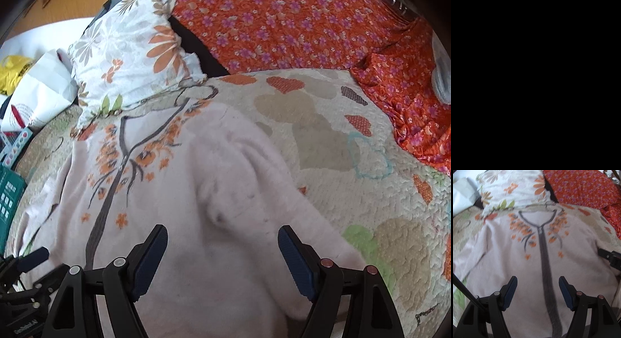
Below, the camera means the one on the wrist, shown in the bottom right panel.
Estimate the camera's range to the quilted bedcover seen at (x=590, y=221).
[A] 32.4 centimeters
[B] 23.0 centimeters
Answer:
A
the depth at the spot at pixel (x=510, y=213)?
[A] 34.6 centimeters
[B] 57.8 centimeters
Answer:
A
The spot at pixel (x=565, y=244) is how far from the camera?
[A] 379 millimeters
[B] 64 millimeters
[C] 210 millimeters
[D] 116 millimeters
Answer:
C
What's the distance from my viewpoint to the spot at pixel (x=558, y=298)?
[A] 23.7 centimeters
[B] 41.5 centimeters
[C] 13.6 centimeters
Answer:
C
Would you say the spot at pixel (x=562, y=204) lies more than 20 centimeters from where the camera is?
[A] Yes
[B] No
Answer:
A
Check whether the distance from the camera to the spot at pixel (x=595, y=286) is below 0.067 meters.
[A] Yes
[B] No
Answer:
B
